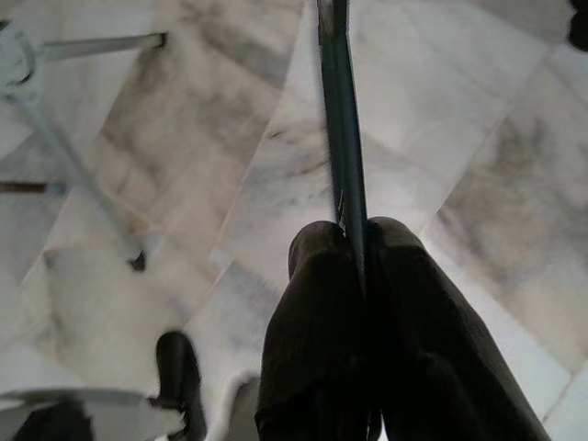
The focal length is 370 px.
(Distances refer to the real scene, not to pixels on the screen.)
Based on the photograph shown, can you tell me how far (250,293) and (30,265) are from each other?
0.446m

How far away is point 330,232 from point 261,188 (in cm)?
63.3

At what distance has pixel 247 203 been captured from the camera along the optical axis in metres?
0.704

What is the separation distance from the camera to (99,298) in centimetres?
70.6

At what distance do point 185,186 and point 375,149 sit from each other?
0.370 metres

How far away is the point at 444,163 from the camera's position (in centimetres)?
68.2

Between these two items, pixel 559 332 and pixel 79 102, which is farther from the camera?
pixel 79 102

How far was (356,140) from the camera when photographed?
3.28 inches

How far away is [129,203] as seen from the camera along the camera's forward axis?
72.6 centimetres

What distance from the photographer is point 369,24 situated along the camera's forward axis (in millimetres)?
732

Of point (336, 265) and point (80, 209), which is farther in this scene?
point (80, 209)

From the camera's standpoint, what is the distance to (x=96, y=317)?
27.60 inches

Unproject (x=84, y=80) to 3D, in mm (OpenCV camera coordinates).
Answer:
(-449, -290, 791)

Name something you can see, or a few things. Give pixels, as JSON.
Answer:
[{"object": "thin dark hanger bar", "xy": [339, 109]}]

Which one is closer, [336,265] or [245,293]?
[336,265]

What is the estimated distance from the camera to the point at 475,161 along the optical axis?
67.8 cm

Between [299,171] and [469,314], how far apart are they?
0.648m

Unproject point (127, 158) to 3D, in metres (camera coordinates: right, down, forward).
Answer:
(-0.335, -0.115, 0.742)
